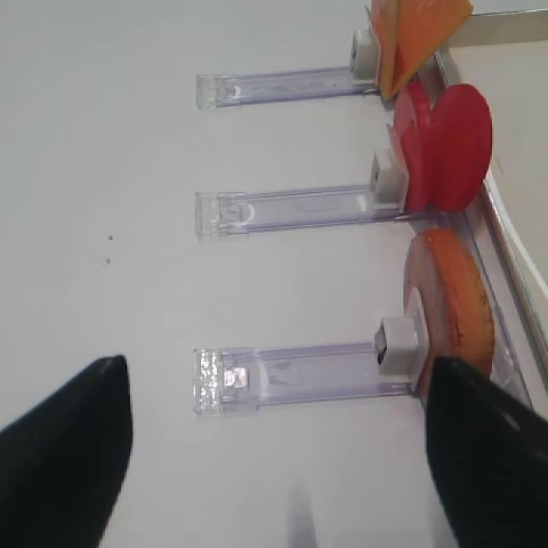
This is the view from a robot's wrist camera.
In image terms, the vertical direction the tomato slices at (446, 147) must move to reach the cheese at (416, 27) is up.
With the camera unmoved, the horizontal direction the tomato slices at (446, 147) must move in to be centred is left.
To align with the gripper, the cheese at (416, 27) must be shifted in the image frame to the left.
